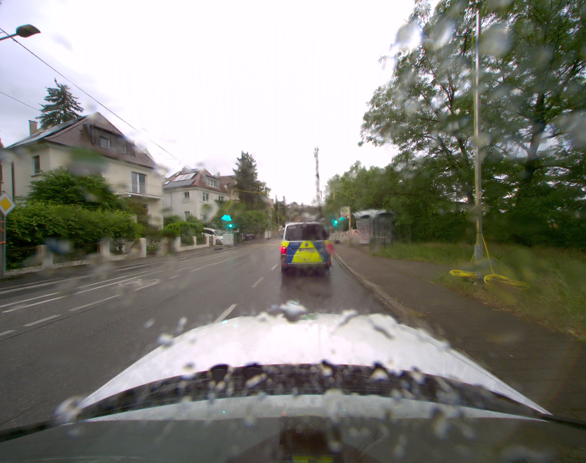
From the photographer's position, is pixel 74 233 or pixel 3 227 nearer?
pixel 3 227

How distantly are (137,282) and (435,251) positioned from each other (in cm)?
1229

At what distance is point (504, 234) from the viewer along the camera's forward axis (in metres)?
10.5

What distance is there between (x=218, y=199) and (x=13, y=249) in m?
31.5

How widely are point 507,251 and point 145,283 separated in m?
14.0

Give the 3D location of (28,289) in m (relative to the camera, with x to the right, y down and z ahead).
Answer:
(-7.57, 1.65, 6.17)

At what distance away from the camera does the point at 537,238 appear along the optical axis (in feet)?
32.5

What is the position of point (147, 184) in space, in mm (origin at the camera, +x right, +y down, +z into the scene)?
(-14662, -4415, 21525)

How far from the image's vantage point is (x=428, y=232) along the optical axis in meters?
16.1

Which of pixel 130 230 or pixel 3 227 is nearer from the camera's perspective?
pixel 3 227

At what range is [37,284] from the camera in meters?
6.57

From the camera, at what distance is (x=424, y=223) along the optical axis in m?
16.7

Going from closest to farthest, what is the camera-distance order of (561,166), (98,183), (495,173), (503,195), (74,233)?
(74,233)
(561,166)
(495,173)
(98,183)
(503,195)

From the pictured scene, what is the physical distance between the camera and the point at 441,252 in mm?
10507

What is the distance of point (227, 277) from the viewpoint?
7.61m

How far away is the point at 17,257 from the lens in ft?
26.7

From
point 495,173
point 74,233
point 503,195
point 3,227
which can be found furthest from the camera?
point 503,195

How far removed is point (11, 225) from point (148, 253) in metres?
7.22

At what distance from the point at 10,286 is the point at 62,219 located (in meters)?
3.94

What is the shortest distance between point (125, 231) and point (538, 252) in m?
20.1

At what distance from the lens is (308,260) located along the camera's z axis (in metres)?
7.65

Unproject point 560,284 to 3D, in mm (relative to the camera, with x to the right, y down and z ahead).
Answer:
(4471, 909, 3723)

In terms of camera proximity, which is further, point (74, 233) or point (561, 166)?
point (561, 166)
